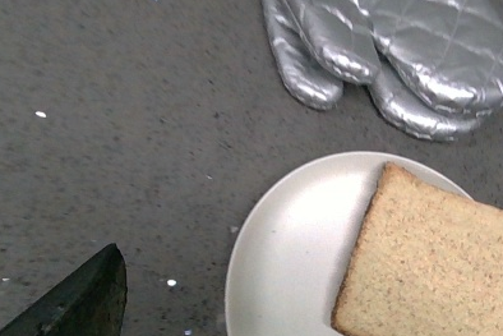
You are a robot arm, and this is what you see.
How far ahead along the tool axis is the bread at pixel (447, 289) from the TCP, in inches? 5.8
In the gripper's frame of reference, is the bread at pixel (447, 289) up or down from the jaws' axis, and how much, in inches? 5.8 down
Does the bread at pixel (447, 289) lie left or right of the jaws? right
